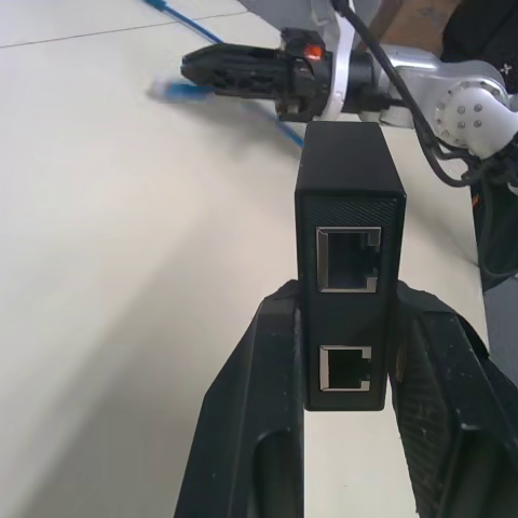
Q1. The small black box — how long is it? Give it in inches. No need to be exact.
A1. 3

